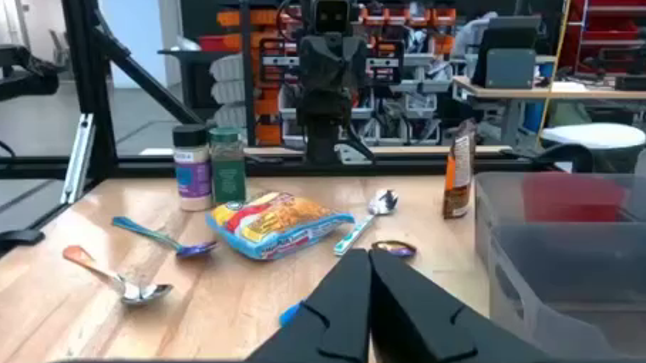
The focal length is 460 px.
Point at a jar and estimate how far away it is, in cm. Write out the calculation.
Pixel: (191, 134)
Edge pixels: (189, 126), (196, 209)
Span in pixels = √((196 − 189)² + (209 − 126)²) = 83 px
Physical span ≈ 11.3 cm
Distance = focal length × physical span / span in pixels = 460 × 11.3 / 83 = 62.6 cm
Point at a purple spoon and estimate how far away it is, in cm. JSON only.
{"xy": [187, 251], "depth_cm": 49.2}
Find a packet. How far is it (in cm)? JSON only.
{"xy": [272, 225], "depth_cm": 49.4}
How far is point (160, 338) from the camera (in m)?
0.37
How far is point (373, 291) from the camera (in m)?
0.08
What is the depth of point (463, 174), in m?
0.58
